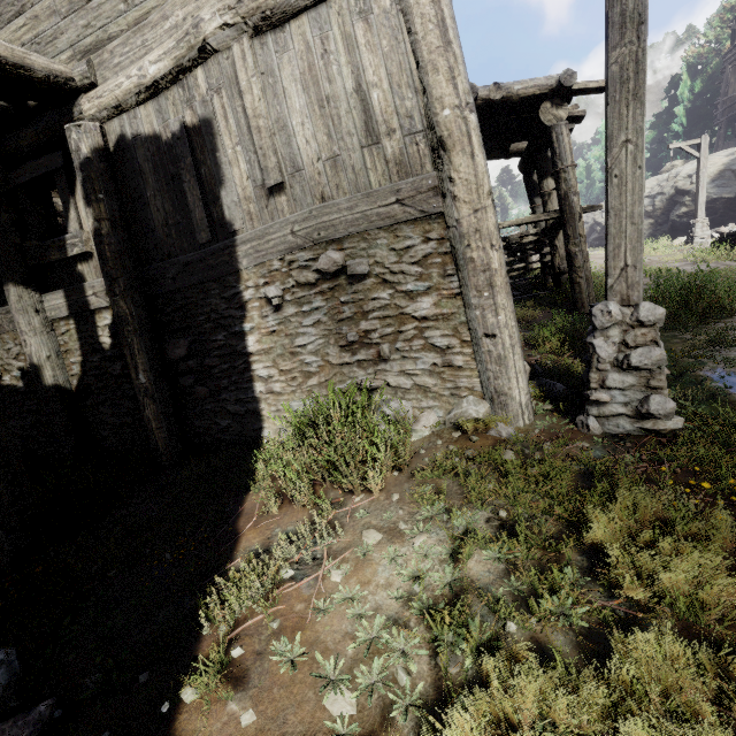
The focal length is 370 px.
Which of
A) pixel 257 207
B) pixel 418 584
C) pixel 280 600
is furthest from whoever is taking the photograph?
pixel 257 207

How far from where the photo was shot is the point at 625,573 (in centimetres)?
200

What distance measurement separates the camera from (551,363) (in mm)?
5711

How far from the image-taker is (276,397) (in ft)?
16.8

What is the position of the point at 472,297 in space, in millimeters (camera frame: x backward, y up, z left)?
(-3990, 767, -1128)

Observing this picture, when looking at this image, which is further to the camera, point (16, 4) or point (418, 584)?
point (16, 4)

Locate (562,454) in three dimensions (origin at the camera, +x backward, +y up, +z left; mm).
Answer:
(-3463, -817, -1834)

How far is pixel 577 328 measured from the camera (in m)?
6.10

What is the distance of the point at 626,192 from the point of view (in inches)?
134

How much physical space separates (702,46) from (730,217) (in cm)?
2239

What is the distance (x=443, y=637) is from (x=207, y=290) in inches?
189

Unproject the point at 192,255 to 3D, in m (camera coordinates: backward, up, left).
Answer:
(-5.02, 1.53, 2.39)

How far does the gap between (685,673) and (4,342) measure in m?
9.52

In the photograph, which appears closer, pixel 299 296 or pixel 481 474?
pixel 481 474

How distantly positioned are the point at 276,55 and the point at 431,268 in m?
3.03

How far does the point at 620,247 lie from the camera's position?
11.5 feet

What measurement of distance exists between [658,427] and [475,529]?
7.28 ft

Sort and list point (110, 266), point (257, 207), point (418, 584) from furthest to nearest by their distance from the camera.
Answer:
point (110, 266) → point (257, 207) → point (418, 584)

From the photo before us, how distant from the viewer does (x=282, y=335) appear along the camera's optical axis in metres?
4.93

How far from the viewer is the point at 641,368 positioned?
3492 mm

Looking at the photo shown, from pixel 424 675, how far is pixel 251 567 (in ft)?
4.63

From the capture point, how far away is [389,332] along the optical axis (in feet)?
14.6

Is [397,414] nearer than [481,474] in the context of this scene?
No
